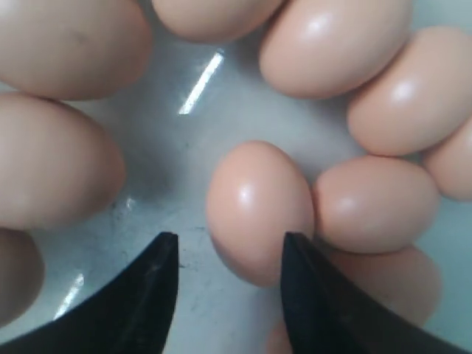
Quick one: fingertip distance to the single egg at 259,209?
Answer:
0.018 meters.
